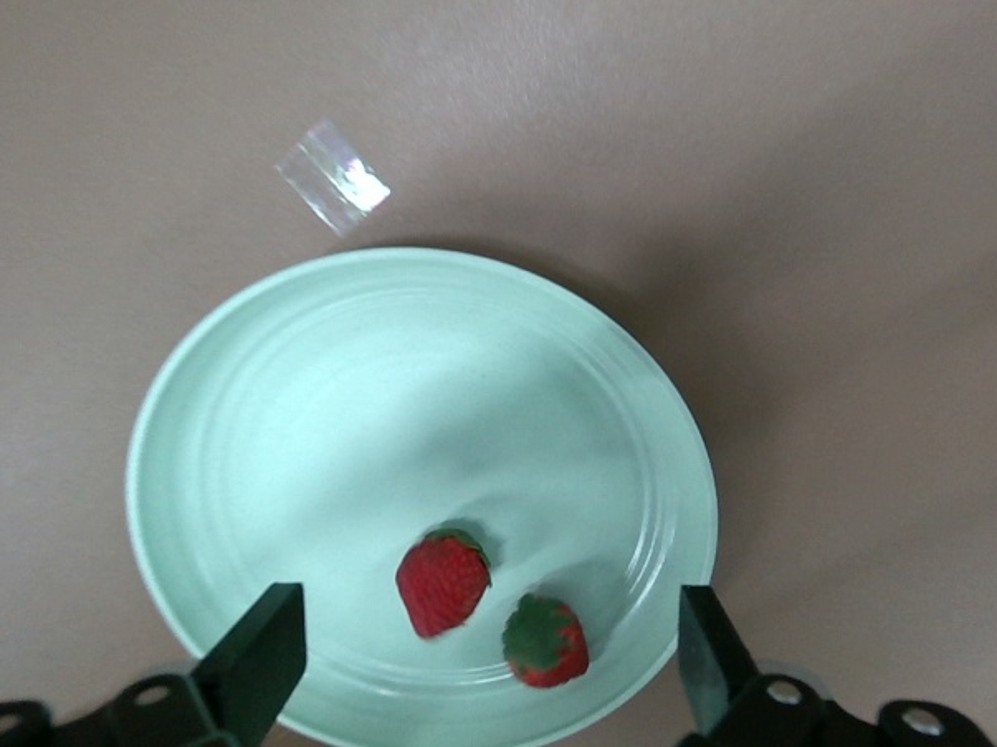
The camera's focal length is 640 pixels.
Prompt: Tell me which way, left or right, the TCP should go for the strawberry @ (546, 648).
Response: That's right.

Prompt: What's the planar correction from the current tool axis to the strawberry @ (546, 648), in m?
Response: The gripper should go 0.015 m right and 0.047 m down.

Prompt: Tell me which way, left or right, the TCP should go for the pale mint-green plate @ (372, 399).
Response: That's left.

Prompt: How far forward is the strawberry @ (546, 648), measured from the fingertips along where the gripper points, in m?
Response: 0.059 m.

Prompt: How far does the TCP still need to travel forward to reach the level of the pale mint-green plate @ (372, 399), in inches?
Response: 2.5 in along the approach axis.

